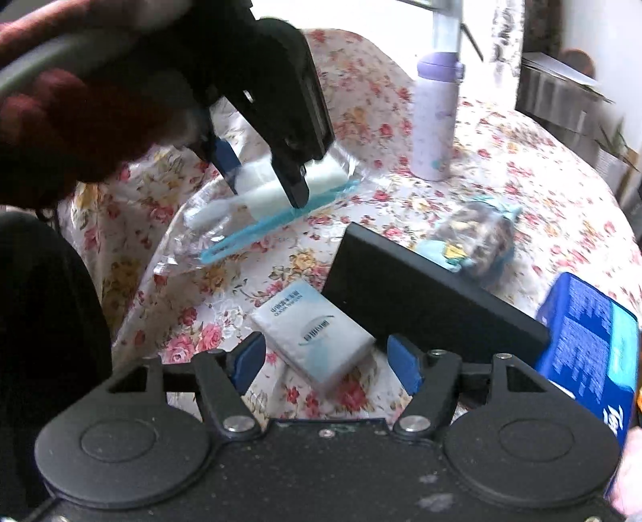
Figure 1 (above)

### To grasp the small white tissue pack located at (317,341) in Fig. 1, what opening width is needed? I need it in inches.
2.0 inches.

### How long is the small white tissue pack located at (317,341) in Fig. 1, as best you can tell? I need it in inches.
2.9 inches.

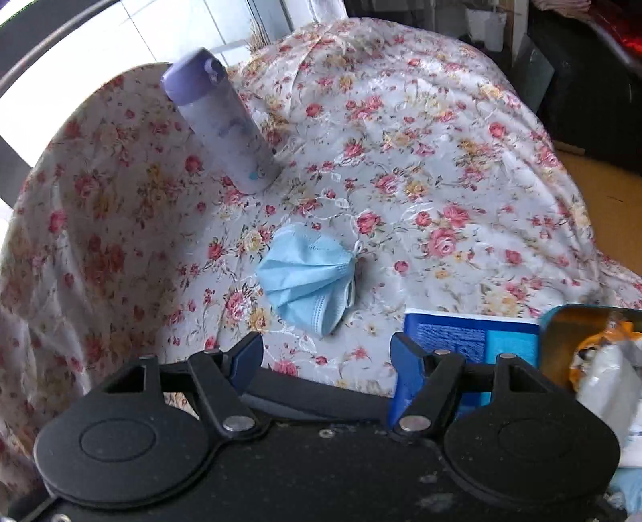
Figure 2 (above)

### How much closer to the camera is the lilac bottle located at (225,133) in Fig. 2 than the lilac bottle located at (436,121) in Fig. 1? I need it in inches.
2.5 inches.

